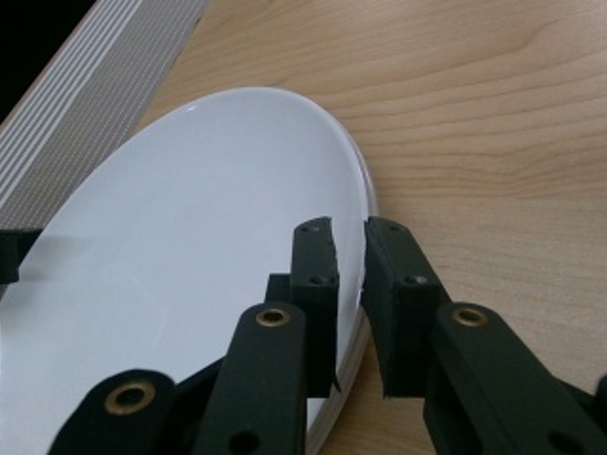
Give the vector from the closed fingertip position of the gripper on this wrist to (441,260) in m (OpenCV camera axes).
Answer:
(0.035, 0.005, 0.026)

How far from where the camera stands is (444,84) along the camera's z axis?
0.177 meters

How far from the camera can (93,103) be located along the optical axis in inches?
15.41

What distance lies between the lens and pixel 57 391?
0.618 ft

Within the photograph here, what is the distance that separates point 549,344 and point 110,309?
18.8cm

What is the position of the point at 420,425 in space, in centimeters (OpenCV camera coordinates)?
(3.3, 5.6, 11.6)

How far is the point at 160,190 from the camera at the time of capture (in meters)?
0.221

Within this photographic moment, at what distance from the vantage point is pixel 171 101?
306mm

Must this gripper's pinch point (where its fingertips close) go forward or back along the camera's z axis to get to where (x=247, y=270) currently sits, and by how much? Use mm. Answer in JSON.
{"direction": "forward", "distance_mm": 59}

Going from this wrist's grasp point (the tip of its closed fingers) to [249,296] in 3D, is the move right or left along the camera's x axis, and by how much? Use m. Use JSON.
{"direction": "left", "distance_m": 0.033}

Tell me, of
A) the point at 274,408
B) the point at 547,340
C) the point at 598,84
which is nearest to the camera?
the point at 274,408

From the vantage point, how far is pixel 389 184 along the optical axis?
165 millimetres

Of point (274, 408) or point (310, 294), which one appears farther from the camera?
point (310, 294)

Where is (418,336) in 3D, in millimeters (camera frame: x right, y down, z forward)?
(20, 19, 72)

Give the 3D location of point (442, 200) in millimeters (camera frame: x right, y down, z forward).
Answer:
(51, -10, 149)

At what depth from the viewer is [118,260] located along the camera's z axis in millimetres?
218

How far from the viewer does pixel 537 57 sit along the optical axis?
0.519 ft

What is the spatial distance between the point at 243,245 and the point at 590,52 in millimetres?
152

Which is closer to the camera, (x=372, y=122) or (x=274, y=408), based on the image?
(x=274, y=408)

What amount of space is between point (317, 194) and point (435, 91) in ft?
0.241

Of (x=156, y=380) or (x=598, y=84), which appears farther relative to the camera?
(x=598, y=84)

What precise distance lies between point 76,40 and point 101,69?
0.553 feet

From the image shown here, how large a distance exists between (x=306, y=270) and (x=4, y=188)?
16.99 inches

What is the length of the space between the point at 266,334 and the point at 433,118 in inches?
5.38

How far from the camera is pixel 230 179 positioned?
19.7 centimetres

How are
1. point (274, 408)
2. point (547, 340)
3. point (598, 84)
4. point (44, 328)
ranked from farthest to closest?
point (44, 328) > point (598, 84) > point (547, 340) > point (274, 408)

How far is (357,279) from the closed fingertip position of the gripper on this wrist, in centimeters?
1.3
